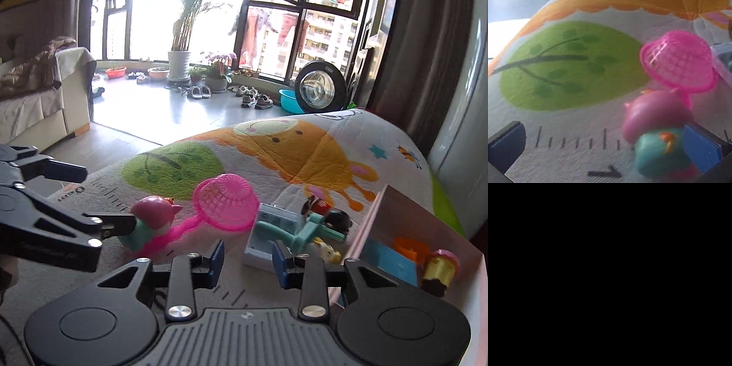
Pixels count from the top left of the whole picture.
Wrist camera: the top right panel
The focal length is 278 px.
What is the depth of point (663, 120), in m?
0.178
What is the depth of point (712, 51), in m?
0.269
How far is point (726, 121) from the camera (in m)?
0.220
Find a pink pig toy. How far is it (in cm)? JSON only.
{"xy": [656, 114], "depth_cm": 18.1}
